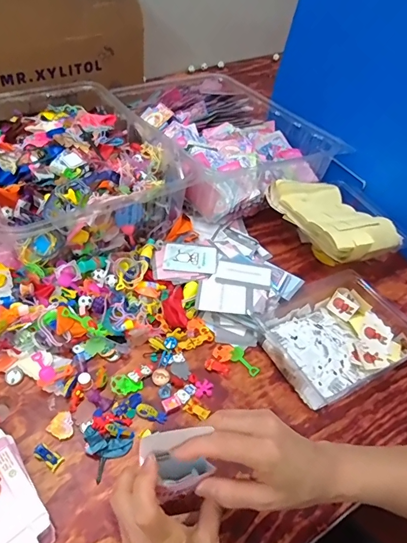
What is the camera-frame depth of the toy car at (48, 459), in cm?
46.5
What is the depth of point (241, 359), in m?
0.564
